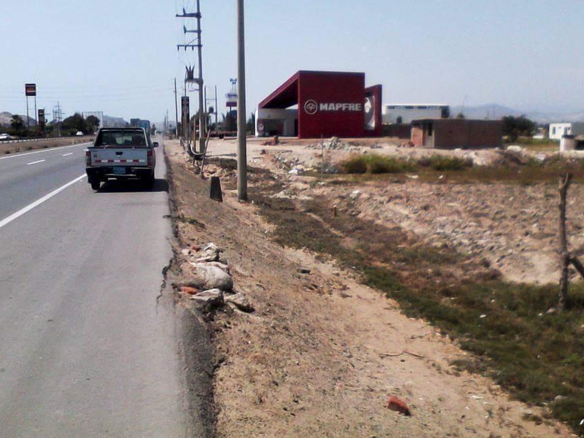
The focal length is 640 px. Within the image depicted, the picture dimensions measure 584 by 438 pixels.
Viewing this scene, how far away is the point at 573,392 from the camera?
7.53m

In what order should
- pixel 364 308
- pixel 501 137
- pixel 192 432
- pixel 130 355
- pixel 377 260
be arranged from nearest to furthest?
pixel 192 432 < pixel 130 355 < pixel 364 308 < pixel 377 260 < pixel 501 137

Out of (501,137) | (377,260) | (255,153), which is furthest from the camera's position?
(501,137)

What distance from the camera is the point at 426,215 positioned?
768 inches

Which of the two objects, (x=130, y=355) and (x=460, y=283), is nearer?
(x=130, y=355)

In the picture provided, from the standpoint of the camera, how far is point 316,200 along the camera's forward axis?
25543mm

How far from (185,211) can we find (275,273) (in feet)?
14.8

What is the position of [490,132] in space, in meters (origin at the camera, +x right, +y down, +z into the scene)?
(17.60, -7.65, 56.47)

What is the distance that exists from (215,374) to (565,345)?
226 inches

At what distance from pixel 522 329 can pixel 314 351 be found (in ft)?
13.7

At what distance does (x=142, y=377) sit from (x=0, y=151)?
50540 millimetres

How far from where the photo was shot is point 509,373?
8.03 m

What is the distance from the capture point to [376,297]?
12.1 m

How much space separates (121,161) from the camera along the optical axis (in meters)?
19.0

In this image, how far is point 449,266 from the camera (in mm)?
14288

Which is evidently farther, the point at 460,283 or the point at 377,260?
the point at 377,260

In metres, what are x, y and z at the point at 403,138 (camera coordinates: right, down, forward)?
(12.06, -8.70, 68.89)

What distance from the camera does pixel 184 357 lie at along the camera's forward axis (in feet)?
19.6

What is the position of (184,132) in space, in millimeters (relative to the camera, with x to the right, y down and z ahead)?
(-9765, -7902, 57423)

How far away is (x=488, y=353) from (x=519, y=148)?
141 ft

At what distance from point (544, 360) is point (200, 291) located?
15.7 feet

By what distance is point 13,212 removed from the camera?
47.1 ft

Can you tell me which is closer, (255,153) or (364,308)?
(364,308)
